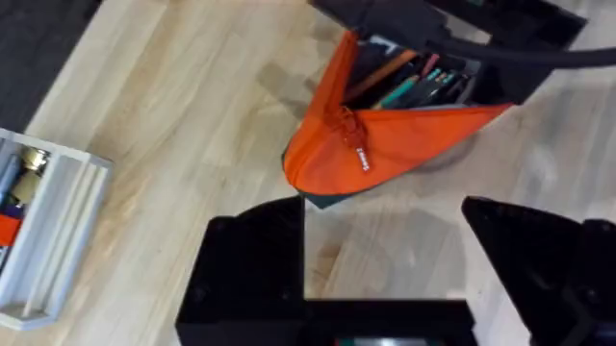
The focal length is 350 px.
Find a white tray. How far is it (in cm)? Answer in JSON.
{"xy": [44, 231], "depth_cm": 37.6}
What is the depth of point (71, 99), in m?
0.433
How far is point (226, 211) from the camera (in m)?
0.383
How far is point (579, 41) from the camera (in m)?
0.383
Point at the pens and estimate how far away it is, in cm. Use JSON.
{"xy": [413, 82], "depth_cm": 35.3}
